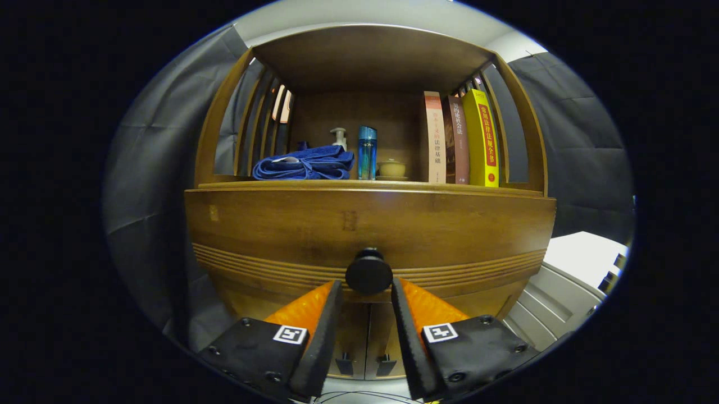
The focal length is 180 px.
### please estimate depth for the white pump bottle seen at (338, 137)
approximately 0.520 m

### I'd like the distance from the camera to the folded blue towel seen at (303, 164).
approximately 0.306 m

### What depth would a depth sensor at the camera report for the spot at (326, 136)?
approximately 0.554 m

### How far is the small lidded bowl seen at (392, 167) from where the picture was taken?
approximately 0.475 m

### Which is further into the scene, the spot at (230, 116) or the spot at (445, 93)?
the spot at (230, 116)

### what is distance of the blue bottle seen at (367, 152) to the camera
approximately 0.501 m

